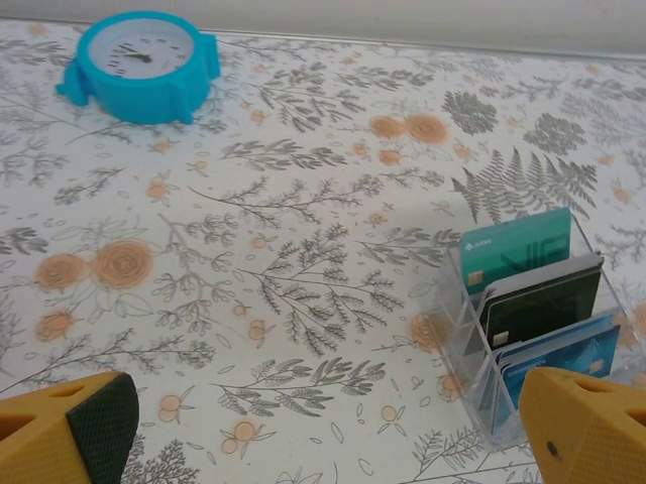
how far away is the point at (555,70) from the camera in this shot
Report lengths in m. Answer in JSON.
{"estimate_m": 0.463}

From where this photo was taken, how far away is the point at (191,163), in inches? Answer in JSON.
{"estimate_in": 13.1}

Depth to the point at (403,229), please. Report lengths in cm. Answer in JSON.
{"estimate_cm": 32.4}

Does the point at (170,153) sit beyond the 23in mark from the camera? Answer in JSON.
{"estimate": false}

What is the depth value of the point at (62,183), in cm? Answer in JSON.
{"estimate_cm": 30.8}

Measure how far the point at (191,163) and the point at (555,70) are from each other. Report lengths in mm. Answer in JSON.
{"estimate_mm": 430}

